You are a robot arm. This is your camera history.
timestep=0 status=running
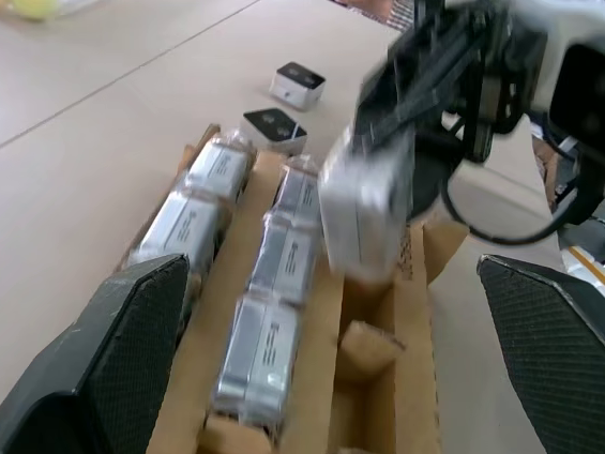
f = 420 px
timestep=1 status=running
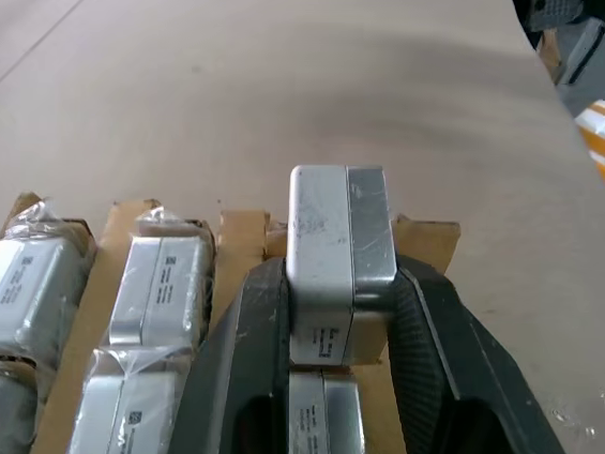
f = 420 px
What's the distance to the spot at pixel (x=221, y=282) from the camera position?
14.4 cm
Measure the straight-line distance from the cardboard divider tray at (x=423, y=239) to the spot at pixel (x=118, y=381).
10.3 cm
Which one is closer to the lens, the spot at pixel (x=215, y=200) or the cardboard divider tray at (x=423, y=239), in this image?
the cardboard divider tray at (x=423, y=239)
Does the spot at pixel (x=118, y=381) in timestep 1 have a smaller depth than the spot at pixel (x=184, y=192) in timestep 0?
yes
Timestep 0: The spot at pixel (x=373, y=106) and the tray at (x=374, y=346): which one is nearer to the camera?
the spot at pixel (x=373, y=106)
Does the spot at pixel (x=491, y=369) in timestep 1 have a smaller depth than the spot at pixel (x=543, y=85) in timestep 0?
yes
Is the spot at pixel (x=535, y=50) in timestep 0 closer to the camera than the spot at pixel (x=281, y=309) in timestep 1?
no
